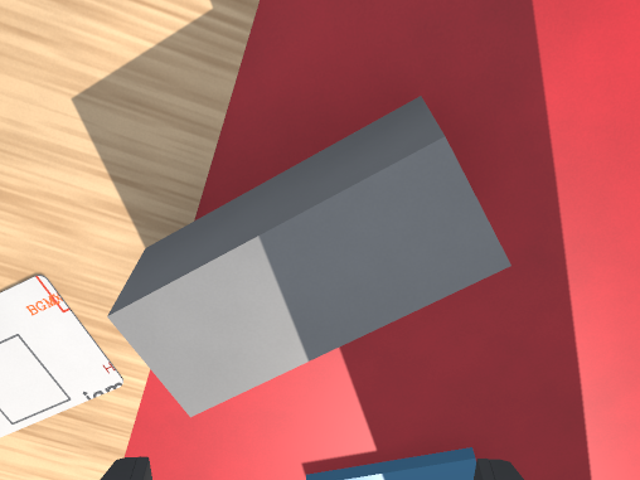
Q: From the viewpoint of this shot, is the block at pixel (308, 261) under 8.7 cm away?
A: no
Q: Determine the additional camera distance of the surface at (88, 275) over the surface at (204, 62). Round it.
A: 3 cm more distance.
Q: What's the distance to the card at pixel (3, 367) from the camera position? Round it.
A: Approximately 25 cm.
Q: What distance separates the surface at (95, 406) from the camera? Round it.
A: Around 26 cm.
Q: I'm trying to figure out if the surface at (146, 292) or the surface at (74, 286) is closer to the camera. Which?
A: The surface at (146, 292) is closer.
